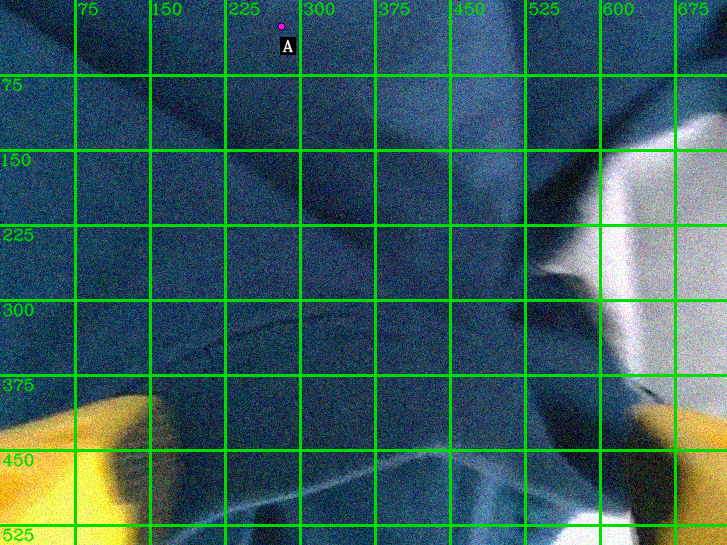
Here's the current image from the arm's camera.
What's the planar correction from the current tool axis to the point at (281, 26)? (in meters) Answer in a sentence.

Depth aside, aligning with the point at (281, 26) needs a move of 0.020 m to the left and 0.045 m up.

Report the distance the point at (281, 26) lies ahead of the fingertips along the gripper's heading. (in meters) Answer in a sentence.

Ignoring sideways offset, the point at (281, 26) is ahead of the fingertips along the gripper's axis by 0.050 m.

